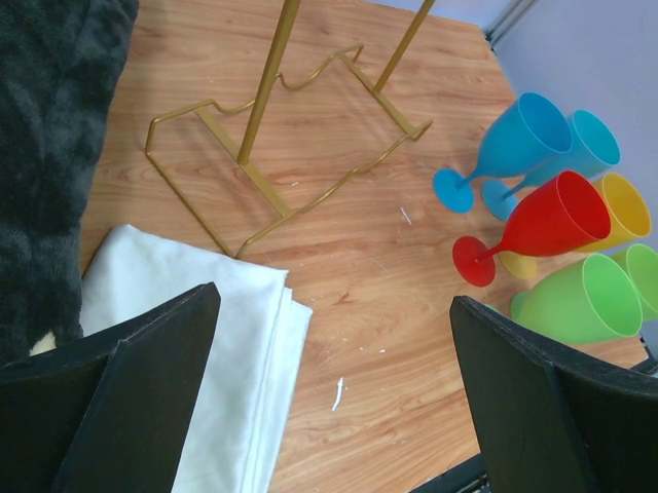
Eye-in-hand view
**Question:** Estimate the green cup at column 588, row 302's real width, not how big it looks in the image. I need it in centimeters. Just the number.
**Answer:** 7.6

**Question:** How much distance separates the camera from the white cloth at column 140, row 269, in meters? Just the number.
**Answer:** 0.356

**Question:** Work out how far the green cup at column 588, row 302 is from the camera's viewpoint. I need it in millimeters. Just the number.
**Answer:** 361

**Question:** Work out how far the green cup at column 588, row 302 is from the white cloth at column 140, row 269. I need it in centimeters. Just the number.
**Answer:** 40.5

